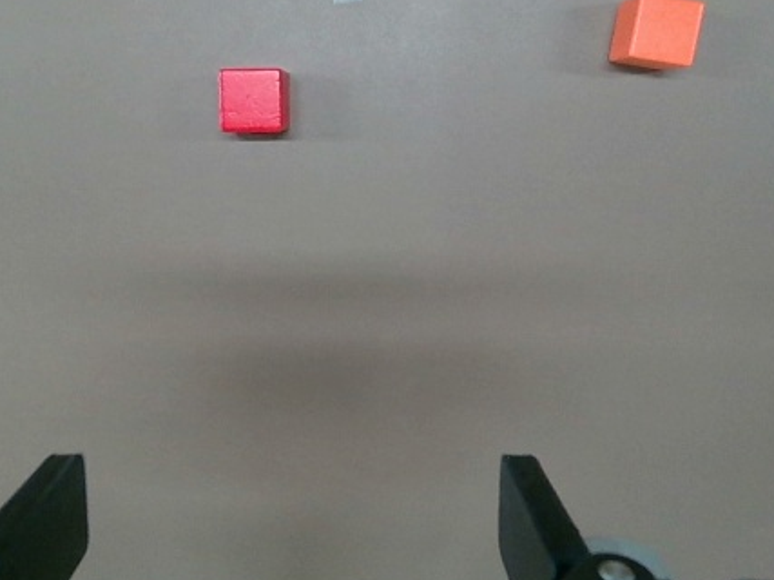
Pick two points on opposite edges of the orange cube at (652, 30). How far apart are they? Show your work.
Real span ≈ 6.2 cm
Edge pixels: (615, 24), (697, 39)
Apparent span = sqrt((697 - 615)^2 + (39 - 24)^2) = 83 px
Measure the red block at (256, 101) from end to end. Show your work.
Real span ≈ 5.4 cm
Edge pixels: (220, 101), (289, 101)
Apparent span = 289 - 220 = 69 px
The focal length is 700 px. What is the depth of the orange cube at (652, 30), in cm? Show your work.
Distance from the camera = focal length * real span / apparent span = 700 * 6.2 / 83 = 52.3 cm
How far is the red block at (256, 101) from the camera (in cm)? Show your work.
Distance from the camera = focal length * real span / apparent span = 700 * 5.4 / 69 = 54.8 cm
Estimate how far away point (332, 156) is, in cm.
59.8
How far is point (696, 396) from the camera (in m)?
0.61
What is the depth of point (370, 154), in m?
0.60
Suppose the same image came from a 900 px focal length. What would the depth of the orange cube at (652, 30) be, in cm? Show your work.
Distance from the camera = focal length * real span / apparent span = 900 * 6.2 / 83 = 67.2 cm
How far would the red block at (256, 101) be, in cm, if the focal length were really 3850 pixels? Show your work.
Distance from the camera = focal length * real span / apparent span = 3850 * 5.4 / 69 = 301.3 cm
